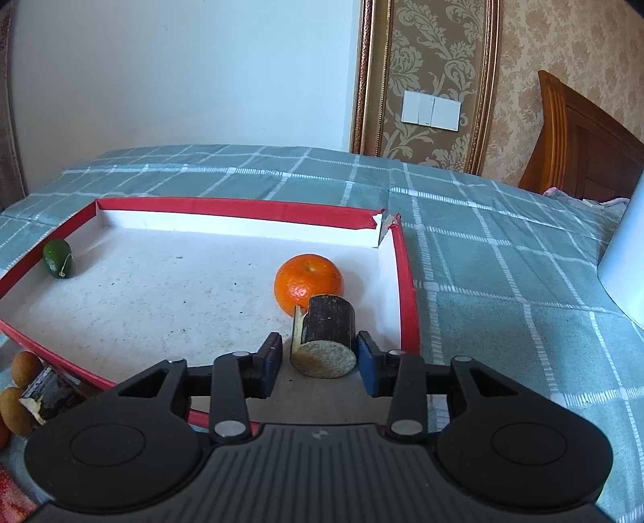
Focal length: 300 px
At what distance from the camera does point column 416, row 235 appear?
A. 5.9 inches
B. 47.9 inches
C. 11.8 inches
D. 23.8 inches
C
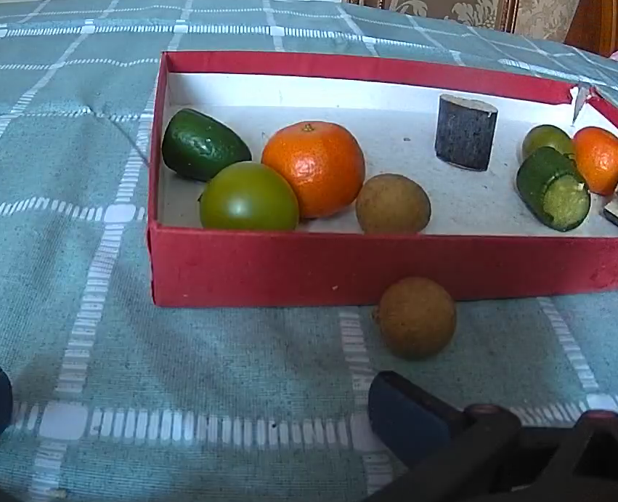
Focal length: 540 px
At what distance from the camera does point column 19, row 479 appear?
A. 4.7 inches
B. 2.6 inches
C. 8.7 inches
A
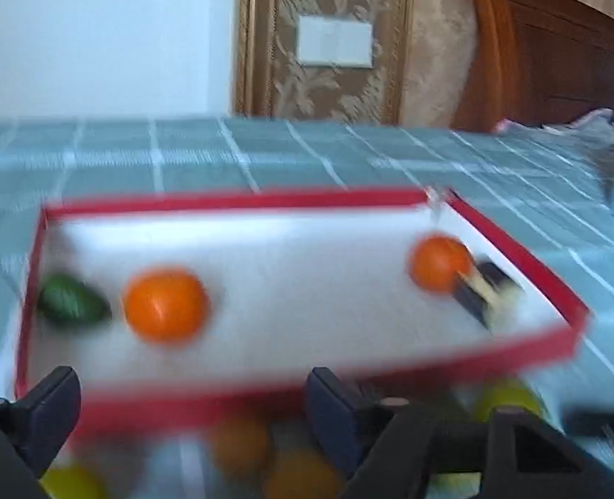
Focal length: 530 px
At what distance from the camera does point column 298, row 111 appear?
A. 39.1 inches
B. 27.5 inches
A
